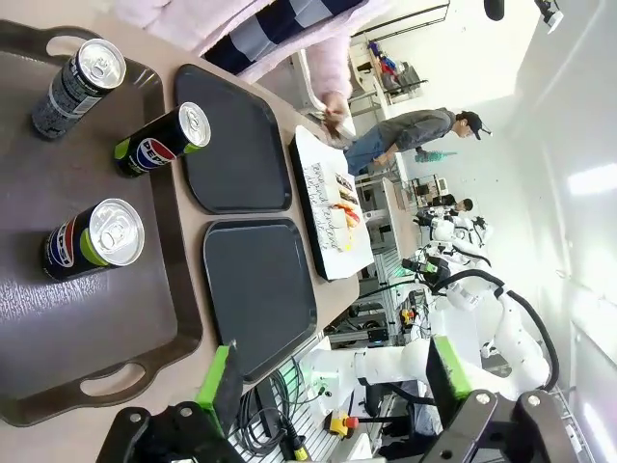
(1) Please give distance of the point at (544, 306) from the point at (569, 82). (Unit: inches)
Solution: My estimate is 104.9 in.
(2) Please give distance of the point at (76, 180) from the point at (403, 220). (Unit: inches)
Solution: My estimate is 102.8 in.
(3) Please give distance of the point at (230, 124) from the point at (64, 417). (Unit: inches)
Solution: My estimate is 21.8 in.
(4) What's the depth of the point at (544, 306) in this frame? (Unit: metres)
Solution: I'd estimate 3.616 m.
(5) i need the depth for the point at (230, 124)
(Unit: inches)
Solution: 24.8 in or so.
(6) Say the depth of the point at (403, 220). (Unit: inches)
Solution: 107.3 in from the camera.
